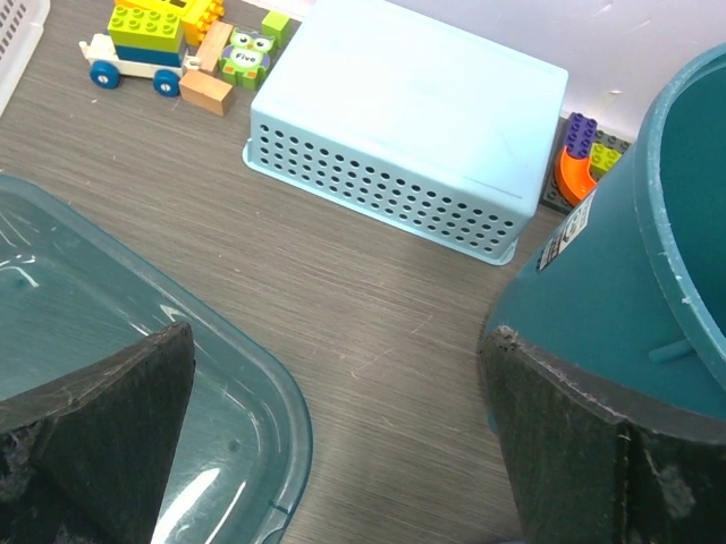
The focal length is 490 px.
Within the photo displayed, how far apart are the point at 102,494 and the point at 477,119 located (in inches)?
17.29

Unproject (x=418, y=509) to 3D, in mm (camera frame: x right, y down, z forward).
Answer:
(44, 191, 393)

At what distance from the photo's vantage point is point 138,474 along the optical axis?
0.351 feet

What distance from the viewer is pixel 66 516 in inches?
3.11

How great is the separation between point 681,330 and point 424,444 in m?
0.26

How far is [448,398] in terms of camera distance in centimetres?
43.4

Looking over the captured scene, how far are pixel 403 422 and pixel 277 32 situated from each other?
17.30 inches

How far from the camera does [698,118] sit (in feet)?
0.93

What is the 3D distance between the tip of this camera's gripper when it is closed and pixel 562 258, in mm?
193

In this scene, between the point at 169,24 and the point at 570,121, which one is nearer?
the point at 169,24

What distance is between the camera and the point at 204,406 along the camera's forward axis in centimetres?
39.7

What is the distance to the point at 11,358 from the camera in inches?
15.27

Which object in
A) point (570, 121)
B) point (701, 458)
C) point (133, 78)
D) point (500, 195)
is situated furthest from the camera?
point (570, 121)

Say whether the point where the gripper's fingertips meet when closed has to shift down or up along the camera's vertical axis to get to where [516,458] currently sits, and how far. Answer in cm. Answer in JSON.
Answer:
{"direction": "down", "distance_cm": 2.6}

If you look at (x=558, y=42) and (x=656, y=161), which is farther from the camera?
(x=558, y=42)

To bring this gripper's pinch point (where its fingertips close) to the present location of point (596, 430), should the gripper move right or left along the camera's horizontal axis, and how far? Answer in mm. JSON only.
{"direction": "right", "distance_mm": 48}

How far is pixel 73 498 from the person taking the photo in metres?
0.08

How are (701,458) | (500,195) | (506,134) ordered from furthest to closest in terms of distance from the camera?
1. (506,134)
2. (500,195)
3. (701,458)

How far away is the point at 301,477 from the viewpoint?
0.31 meters

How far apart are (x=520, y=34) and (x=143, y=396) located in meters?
0.58

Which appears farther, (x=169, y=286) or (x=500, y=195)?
(x=500, y=195)

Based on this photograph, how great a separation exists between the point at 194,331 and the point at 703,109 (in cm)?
35.1

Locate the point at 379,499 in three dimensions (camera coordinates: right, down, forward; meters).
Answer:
(0.013, 0.183, 0.391)

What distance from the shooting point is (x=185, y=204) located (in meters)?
0.47

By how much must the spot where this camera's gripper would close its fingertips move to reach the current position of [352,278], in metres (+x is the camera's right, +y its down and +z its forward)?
(-0.002, -0.014, 0.317)

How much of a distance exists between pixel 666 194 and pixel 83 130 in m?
0.52

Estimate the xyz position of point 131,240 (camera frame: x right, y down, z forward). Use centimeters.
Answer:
(-21.5, -2.9, 44.6)
